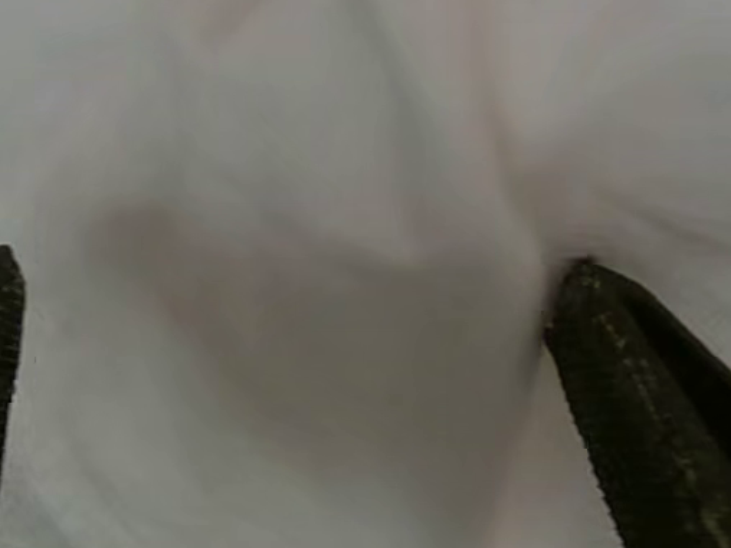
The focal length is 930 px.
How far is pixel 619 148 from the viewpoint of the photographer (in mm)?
142

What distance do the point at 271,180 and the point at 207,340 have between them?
32mm

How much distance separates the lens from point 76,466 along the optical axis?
0.592 ft

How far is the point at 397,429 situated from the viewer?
0.534ft

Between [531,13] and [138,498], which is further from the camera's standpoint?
[138,498]

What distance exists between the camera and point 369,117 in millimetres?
141

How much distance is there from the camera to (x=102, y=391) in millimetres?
169

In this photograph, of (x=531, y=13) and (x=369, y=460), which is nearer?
(x=531, y=13)

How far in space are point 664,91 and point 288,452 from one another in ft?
0.280

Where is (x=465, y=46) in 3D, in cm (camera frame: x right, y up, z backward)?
(1.3, 3.2, -13.7)

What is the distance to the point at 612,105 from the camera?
14.0 cm

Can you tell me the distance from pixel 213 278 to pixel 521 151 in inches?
2.07

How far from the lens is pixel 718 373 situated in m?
0.112

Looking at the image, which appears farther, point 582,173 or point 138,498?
point 138,498

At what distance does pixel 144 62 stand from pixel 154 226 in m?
0.027

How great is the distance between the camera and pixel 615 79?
13.9 centimetres

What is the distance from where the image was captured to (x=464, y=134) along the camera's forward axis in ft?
0.456

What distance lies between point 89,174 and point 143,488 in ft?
0.212

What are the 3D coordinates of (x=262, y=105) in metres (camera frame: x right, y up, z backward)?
(-0.016, 0.026, -0.144)

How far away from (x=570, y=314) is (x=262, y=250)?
0.158ft

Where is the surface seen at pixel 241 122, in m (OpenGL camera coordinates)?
(-0.020, 0.024, -0.145)
